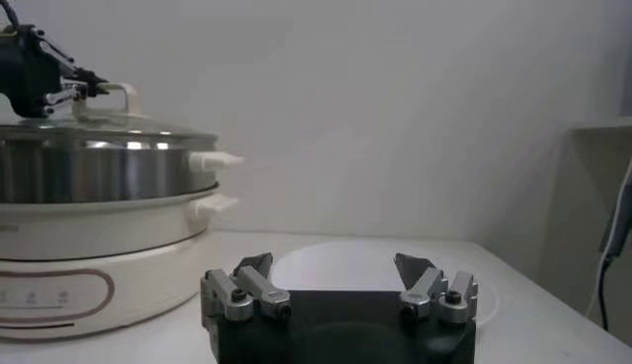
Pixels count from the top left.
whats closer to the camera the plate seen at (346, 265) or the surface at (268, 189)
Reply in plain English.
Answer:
the plate seen at (346, 265)
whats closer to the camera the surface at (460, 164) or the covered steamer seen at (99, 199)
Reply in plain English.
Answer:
the covered steamer seen at (99, 199)
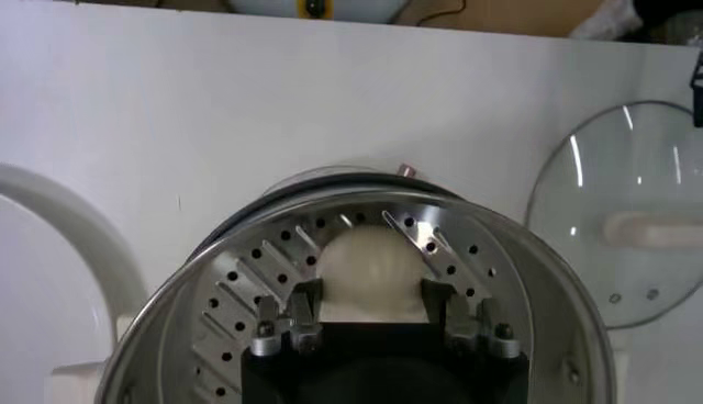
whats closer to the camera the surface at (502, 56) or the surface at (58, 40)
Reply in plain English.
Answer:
the surface at (58, 40)
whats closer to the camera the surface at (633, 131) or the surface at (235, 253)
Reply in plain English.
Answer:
the surface at (235, 253)
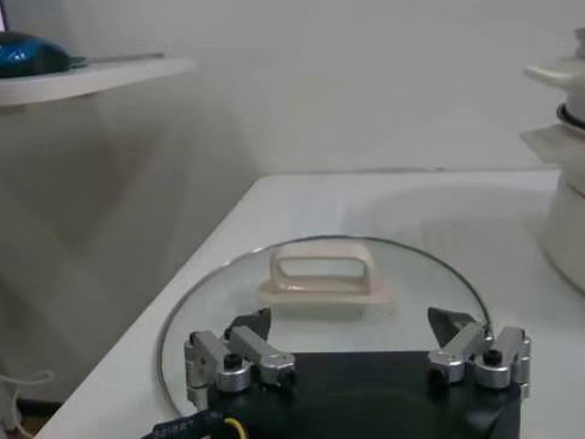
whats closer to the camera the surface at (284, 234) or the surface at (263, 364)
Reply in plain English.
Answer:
the surface at (263, 364)
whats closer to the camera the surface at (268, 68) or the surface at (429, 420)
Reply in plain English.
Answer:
the surface at (429, 420)
